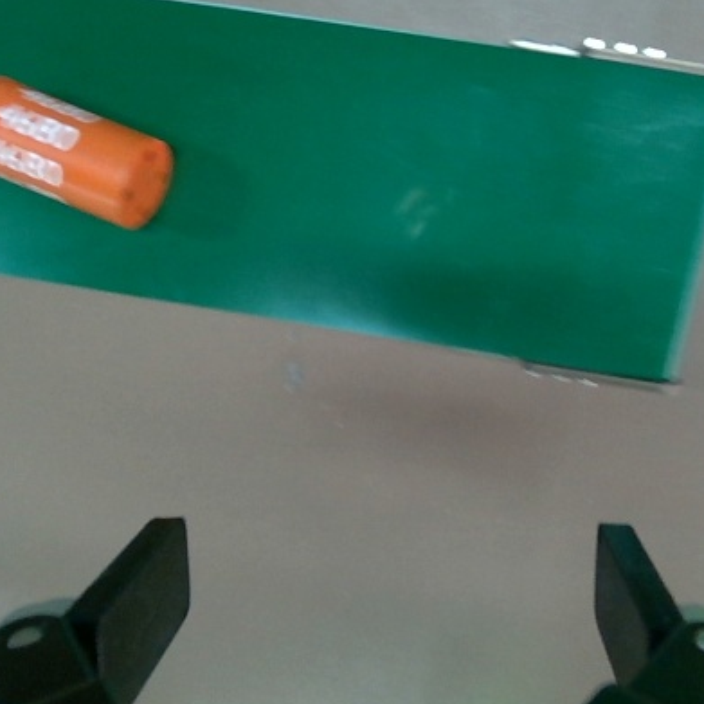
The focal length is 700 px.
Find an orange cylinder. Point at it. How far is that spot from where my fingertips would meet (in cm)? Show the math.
Where the fingertips would meet: at (398, 540), depth ≈ 16.4 cm
Orange cylinder: at (17, 132), depth ≈ 31.4 cm
Ahead = object depth − fingertip depth = 31.4 − 16.4 = 15.0 cm
Right of the fingertips ≈ -18.3 cm
Down from the fingertips ≈ -13.0 cm
Total distance = √(ahead² + right² + down²) = √(15.0² + (-18.3)² + (-13.0)²) = 27.0 cm
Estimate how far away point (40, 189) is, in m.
0.328
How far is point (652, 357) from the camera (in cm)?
35.3
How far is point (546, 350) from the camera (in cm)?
35.4
